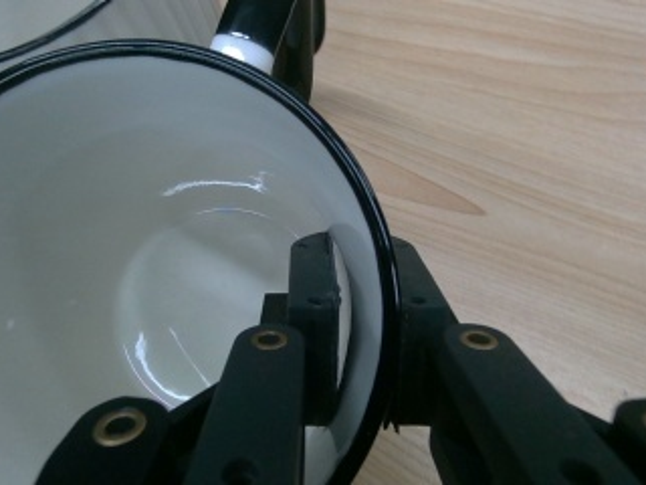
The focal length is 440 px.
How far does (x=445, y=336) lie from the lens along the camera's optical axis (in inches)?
2.78

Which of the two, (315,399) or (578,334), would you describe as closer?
(315,399)

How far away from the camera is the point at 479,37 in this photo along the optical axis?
20.1 cm

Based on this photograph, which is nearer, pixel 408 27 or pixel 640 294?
pixel 640 294

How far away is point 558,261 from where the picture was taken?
162 mm

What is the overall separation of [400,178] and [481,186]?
3.2cm

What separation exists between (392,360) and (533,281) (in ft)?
0.348

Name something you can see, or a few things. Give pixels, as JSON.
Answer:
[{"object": "mug", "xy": [89, 251]}]

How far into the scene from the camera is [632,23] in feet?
0.639

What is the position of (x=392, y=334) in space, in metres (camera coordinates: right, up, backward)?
(0.012, -0.016, -0.076)

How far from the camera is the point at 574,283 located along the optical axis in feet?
0.519

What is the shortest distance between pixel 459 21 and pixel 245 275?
15.7 centimetres

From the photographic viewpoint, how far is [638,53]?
0.189m

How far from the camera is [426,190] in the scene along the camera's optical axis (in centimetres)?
17.7

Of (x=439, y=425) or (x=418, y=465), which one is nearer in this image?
(x=439, y=425)

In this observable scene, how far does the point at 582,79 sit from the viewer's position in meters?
0.188

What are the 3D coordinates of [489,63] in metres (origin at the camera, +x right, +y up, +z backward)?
(0.074, 0.079, -0.196)

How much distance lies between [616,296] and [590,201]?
0.037m
